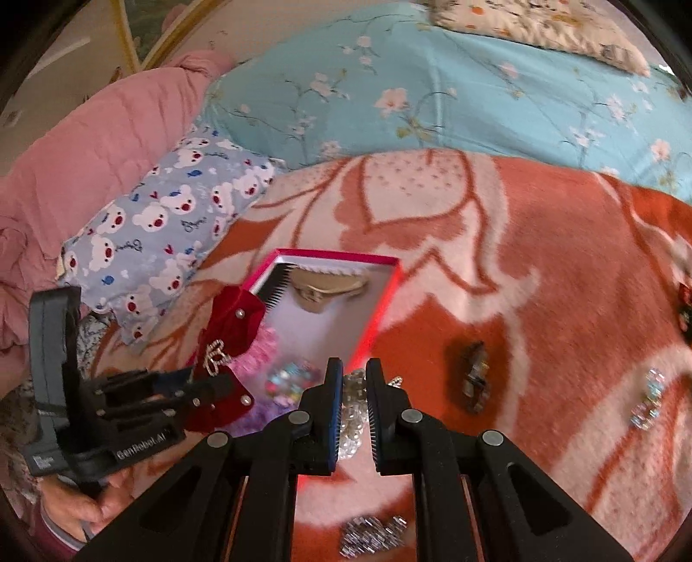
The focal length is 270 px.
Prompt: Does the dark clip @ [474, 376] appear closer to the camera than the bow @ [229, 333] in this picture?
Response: no

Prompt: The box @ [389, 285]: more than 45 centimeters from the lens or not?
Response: no

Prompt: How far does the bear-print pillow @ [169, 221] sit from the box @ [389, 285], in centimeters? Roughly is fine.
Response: 43 centimeters

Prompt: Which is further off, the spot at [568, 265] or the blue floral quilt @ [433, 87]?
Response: the blue floral quilt @ [433, 87]

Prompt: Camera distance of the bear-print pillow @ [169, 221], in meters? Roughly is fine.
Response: 0.41 meters

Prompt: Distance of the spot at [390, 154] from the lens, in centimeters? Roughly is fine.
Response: 44 centimeters

